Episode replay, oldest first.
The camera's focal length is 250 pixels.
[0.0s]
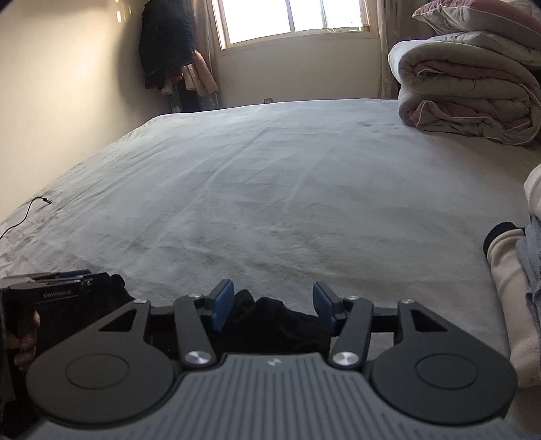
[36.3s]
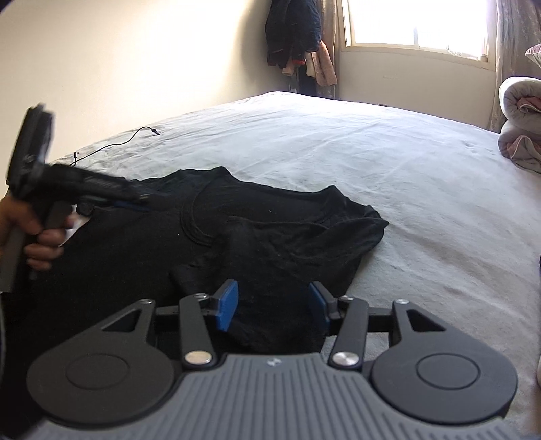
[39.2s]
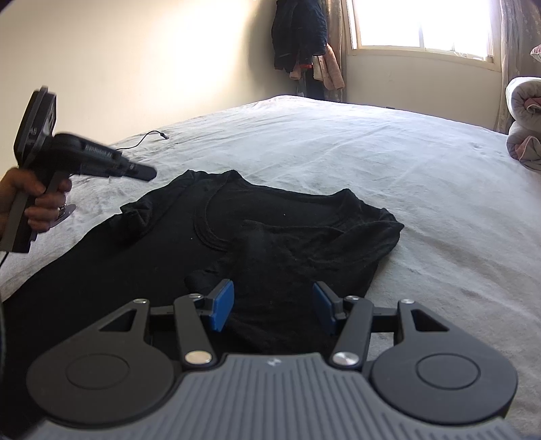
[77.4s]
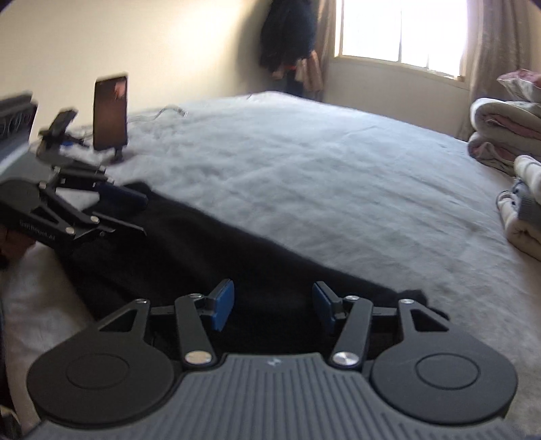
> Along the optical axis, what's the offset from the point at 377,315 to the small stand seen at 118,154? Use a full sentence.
Measured from the camera, the small stand seen at 118,154 sits behind the point at 377,315 by 38.1 centimeters.
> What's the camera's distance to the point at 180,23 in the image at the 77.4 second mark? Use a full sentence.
The camera is separated from the point at 180,23 in the image at the 77.4 second mark by 146.4 centimeters.
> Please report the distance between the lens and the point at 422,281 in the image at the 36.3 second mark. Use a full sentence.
The point at 422,281 in the image at the 36.3 second mark appears at a camera distance of 18.4 centimeters.
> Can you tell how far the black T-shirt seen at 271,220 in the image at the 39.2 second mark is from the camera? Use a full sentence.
Along the camera's viewing axis, the black T-shirt seen at 271,220 in the image at the 39.2 second mark is 28.5 centimeters out.
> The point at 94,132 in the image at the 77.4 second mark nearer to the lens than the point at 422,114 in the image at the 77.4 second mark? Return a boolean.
True
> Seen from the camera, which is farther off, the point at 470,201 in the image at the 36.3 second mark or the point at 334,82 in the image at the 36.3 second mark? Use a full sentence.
As for the point at 470,201 in the image at the 36.3 second mark and the point at 334,82 in the image at the 36.3 second mark, the farther away is the point at 334,82 in the image at the 36.3 second mark.
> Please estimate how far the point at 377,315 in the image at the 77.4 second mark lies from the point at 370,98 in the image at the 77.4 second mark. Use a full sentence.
A string stretched from the point at 377,315 in the image at the 77.4 second mark to the point at 370,98 in the image at the 77.4 second mark would measure 269.5 centimeters.
